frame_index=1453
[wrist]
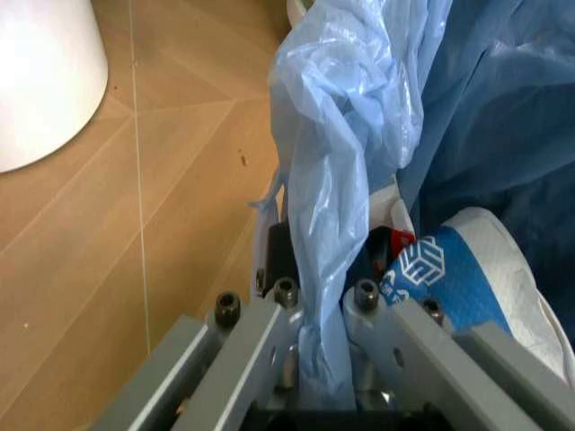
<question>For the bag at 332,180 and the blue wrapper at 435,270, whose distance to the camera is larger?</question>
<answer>the blue wrapper</answer>
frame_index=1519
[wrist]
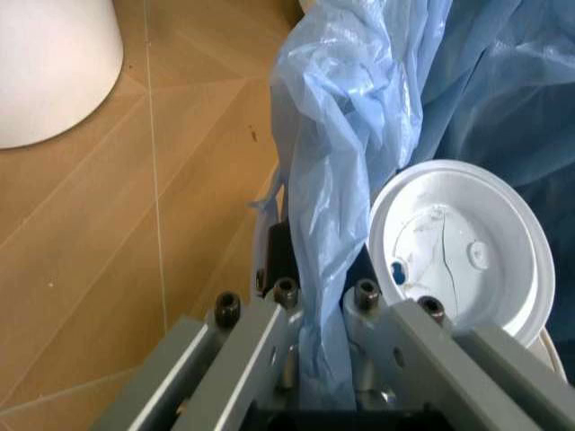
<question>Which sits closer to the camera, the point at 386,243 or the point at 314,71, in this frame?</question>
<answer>the point at 314,71</answer>
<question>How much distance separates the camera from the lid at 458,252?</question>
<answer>15.2 cm</answer>
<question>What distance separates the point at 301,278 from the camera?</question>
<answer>9.3 cm</answer>
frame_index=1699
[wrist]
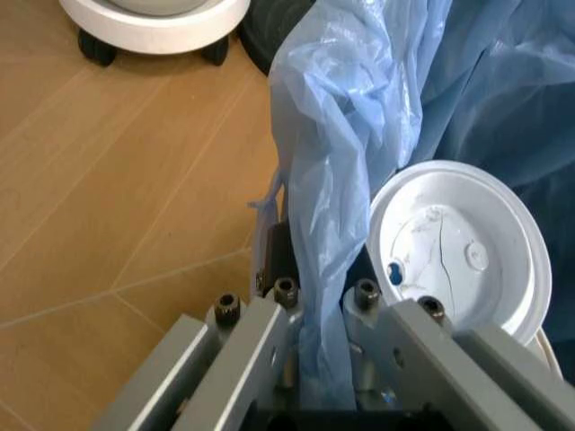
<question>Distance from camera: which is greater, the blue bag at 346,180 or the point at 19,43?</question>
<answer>the point at 19,43</answer>
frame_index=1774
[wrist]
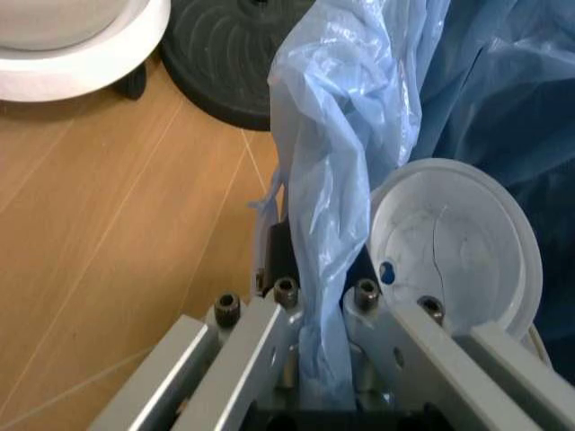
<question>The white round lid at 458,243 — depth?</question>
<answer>15.3 cm</answer>
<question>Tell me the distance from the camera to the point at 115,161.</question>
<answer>49.1 cm</answer>
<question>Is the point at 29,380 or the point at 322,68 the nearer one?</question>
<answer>the point at 322,68</answer>
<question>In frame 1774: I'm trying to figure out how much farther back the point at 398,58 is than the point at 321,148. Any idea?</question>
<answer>2.3 cm</answer>
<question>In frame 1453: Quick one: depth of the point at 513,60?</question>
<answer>15.5 cm</answer>
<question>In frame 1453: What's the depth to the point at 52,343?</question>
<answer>40.4 cm</answer>
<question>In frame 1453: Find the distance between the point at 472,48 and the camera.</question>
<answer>15.6 cm</answer>
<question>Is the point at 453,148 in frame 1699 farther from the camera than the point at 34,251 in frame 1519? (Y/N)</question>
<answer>N</answer>
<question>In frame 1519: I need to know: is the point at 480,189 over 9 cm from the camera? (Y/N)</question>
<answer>Y</answer>
